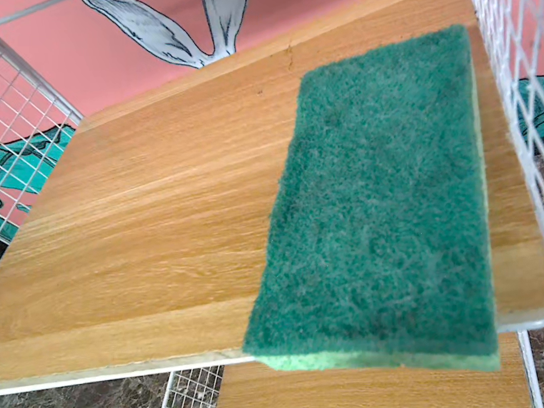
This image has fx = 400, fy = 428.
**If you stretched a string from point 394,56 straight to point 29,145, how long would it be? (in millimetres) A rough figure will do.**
549 mm

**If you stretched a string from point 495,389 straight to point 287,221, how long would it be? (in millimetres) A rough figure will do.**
265 mm

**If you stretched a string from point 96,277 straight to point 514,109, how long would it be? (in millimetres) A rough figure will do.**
199 mm

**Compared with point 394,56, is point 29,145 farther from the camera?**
yep

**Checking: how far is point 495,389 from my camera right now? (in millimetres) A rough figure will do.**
284 mm

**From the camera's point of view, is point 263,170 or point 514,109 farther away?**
point 263,170

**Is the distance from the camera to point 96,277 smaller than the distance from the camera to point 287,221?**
nope

